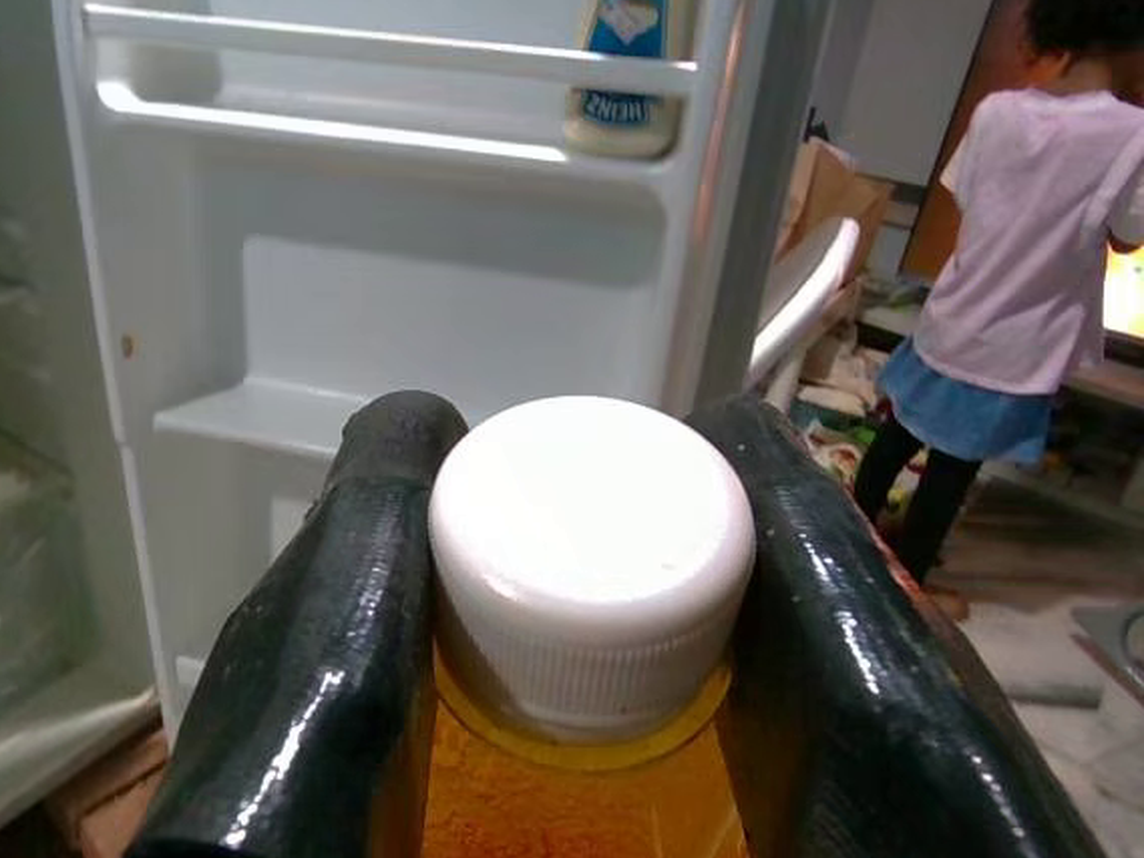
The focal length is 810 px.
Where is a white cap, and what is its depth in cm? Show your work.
Location: (592, 531)
Edges: (592, 398), (592, 742)
Apparent span = 742 − 398 = 344 px
Actual span ≈ 3.0 cm
Depth = focal length × actual span / apparent span = 810 × 3.0 / 344 = 7.1 cm
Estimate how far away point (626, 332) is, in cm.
49.6
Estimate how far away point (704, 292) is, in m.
0.43
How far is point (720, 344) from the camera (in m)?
0.48
